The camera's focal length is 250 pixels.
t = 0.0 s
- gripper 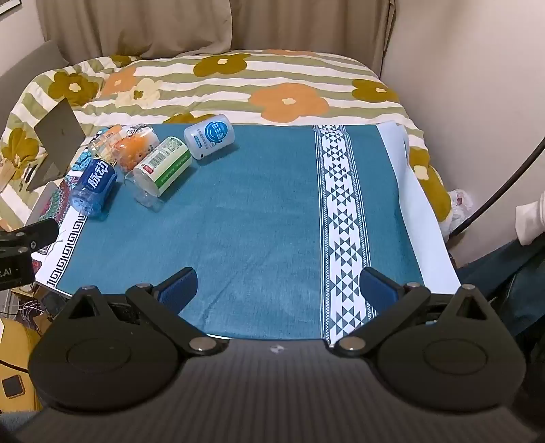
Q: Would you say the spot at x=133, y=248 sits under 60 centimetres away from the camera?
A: Yes
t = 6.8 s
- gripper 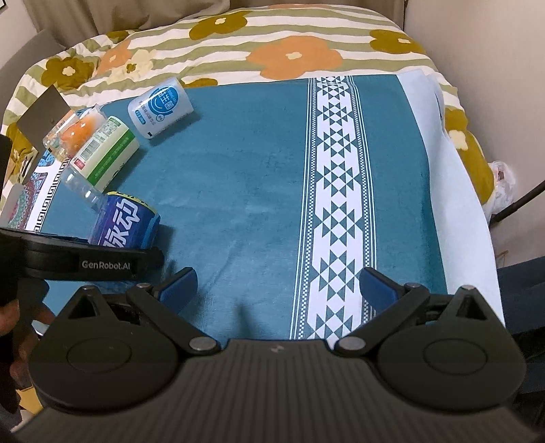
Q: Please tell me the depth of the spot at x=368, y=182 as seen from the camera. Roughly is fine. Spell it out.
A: Twenty-five centimetres
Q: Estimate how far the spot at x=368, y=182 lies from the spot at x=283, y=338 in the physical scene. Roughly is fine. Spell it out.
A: Seventeen centimetres
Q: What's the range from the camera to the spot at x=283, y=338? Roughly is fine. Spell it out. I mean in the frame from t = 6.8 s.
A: Nineteen centimetres
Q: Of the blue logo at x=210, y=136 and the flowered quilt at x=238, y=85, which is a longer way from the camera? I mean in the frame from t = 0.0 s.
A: The flowered quilt
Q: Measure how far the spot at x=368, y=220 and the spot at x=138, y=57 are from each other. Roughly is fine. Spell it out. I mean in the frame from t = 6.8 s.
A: One hundred seventeen centimetres
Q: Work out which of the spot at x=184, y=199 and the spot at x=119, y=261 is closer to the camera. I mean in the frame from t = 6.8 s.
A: The spot at x=119, y=261
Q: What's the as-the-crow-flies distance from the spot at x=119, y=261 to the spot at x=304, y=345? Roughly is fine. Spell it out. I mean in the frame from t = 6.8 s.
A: Fourteen centimetres
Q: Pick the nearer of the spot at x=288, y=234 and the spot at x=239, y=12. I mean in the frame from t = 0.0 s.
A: The spot at x=288, y=234
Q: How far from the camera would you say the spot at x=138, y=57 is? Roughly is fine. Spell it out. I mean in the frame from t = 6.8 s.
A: Eighty-seven centimetres
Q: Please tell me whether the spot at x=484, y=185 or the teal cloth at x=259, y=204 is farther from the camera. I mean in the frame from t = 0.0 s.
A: The spot at x=484, y=185
